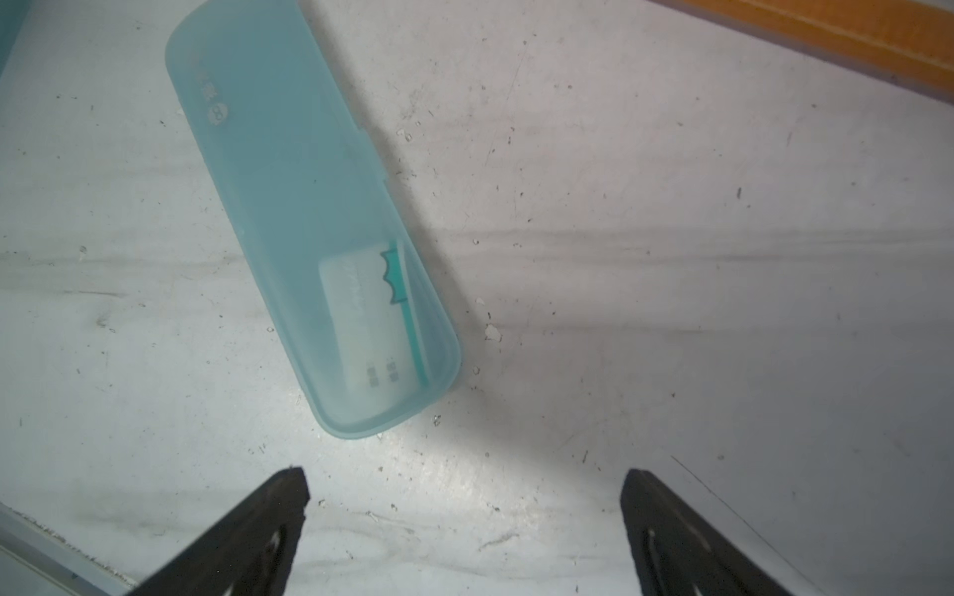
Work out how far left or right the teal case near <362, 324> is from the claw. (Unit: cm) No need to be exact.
left by 5 cm
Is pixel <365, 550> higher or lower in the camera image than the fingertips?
lower
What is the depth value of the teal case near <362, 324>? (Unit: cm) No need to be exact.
approx. 16 cm
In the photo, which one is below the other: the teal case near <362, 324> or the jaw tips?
the jaw tips
